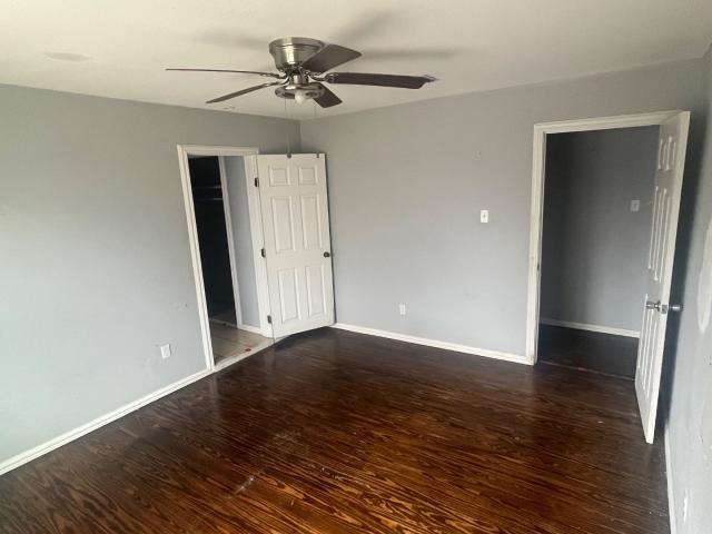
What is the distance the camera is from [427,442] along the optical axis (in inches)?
101

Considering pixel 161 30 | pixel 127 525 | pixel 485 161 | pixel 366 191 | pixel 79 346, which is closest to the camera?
pixel 161 30

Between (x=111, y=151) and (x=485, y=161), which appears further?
(x=485, y=161)

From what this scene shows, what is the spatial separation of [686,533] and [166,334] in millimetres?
3334

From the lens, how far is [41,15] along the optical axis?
4.97 feet

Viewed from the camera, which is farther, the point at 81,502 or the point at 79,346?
the point at 79,346

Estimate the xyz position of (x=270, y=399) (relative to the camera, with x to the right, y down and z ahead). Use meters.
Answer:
(-0.66, 1.04, 3.16)

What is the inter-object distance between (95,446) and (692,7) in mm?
3993

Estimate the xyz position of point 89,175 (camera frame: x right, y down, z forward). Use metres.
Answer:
(-1.80, -0.62, 2.74)

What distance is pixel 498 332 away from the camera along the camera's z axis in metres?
3.63

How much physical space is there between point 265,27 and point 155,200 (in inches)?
74.5

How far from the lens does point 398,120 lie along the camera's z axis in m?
3.73

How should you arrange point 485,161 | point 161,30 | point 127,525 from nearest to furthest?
point 161,30
point 127,525
point 485,161

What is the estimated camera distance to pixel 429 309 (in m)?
3.97

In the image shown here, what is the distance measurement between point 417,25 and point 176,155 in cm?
225

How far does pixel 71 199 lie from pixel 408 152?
266 cm

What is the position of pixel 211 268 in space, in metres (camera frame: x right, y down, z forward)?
(-1.99, 0.02, 5.60)

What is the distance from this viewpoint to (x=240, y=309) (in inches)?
185

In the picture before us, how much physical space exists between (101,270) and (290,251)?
174 cm

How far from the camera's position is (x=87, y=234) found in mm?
2760

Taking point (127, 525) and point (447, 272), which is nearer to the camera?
point (127, 525)

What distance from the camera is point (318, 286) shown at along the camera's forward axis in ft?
14.5

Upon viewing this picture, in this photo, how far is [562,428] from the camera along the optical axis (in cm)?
262
